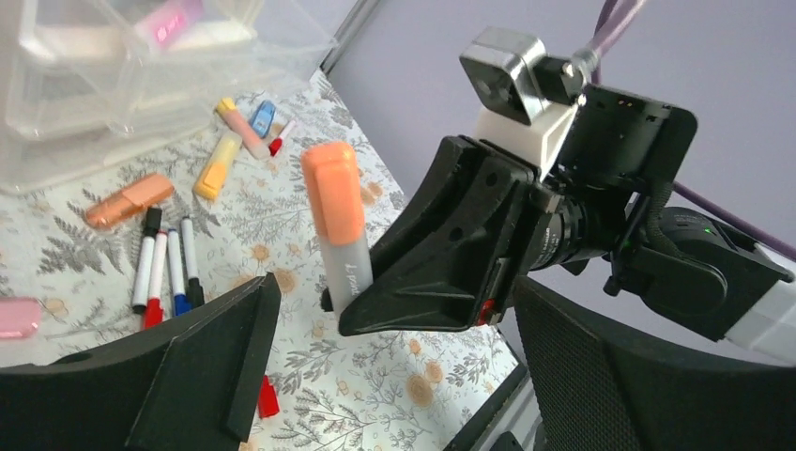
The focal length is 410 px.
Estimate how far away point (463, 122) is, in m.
0.724
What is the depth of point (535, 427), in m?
0.570
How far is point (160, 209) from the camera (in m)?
0.376
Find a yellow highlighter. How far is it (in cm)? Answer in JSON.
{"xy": [208, 185], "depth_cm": 42.7}
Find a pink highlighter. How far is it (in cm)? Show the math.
Location: (21, 310)
Opposite edges: (20, 297), (20, 337)
Apparent size = 337 - 297 = 40 px
Physical size ≈ 2.7 cm
Depth = focal length · physical size / apparent size = 410 · 2.7 / 40 = 27.7 cm
